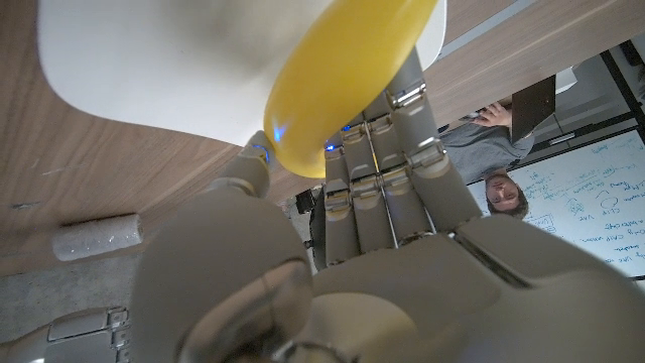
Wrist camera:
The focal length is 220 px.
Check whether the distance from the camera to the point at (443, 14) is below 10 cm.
no
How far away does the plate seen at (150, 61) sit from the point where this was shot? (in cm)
roughly 13.0 cm
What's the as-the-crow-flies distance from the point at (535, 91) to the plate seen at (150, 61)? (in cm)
roughly 72.7 cm
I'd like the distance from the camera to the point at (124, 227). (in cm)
roughly 36.8 cm
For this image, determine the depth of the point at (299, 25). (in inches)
roughly 5.6 in
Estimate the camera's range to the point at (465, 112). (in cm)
roughly 42.4 cm
